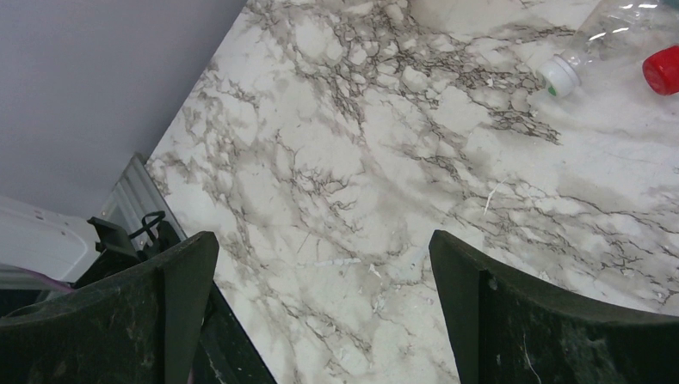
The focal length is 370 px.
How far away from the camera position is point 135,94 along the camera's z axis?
2.147 feet

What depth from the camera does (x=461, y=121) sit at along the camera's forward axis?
377 millimetres

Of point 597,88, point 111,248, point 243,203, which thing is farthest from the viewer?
point 243,203

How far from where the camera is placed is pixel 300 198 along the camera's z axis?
0.469 metres

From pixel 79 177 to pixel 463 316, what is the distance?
0.769 m

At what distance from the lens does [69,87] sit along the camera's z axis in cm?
58.7

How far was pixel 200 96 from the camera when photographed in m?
0.646

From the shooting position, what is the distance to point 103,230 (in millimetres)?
470

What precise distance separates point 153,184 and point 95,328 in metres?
0.654

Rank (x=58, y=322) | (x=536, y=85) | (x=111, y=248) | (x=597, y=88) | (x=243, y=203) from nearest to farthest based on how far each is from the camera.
(x=58, y=322), (x=597, y=88), (x=536, y=85), (x=111, y=248), (x=243, y=203)

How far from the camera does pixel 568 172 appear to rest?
315 mm

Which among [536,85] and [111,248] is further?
[111,248]

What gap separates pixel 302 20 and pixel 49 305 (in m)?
0.547

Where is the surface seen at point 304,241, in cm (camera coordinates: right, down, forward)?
(-4.2, 6.0, 45.0)

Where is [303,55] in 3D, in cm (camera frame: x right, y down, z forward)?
(-5.1, -19.4, 52.9)

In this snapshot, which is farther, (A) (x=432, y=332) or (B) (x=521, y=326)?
(A) (x=432, y=332)

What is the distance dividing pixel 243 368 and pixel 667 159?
473mm

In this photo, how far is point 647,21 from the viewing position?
0.308 m

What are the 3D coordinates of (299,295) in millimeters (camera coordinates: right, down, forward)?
(-47, 120, 435)

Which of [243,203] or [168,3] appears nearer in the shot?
[243,203]

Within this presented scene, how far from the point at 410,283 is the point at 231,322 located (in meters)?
0.255

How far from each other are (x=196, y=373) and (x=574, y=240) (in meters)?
0.468

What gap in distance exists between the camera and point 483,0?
0.396 metres
